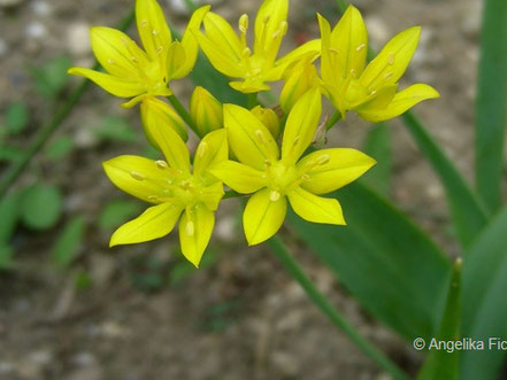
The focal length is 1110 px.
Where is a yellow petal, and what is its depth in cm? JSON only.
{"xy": [400, 103], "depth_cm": 16.3}
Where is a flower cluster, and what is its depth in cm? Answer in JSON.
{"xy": [238, 129], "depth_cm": 15.6}
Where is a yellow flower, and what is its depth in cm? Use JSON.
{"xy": [285, 169], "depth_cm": 16.3}
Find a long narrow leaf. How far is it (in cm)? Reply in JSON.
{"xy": [383, 262], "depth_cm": 19.6}
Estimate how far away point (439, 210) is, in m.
0.265
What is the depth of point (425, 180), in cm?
27.1
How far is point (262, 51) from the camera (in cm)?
17.3
